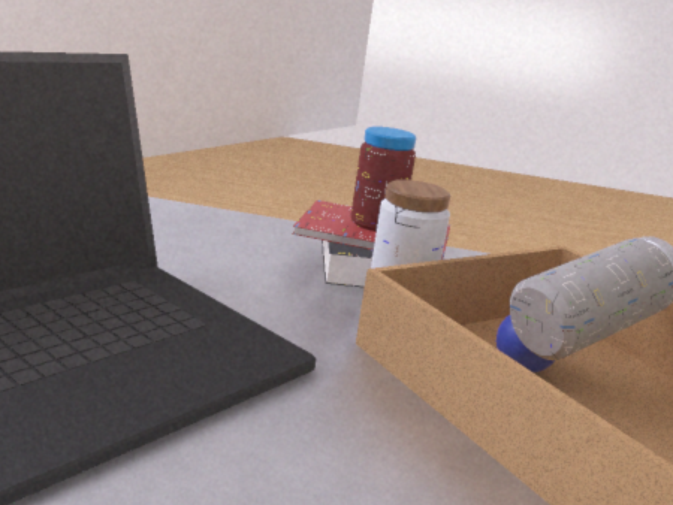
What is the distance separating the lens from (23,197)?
642mm

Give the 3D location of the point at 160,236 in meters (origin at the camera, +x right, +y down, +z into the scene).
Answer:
(-0.208, -0.019, 0.860)

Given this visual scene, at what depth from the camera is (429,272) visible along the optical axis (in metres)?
0.68

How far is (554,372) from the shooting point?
662 mm

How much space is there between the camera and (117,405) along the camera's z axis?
1.674ft

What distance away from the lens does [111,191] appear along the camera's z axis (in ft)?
2.32

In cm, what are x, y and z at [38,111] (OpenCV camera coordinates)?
(-26.7, -12.6, 65.0)

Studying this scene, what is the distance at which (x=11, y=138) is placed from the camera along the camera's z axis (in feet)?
2.08

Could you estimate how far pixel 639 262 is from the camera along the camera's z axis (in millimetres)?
607

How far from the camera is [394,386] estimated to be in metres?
0.61

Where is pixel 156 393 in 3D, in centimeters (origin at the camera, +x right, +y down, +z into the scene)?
(-13.1, 10.3, 53.0)

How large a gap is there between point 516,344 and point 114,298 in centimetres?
36.3

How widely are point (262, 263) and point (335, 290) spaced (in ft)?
0.32

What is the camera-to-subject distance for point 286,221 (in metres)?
0.97
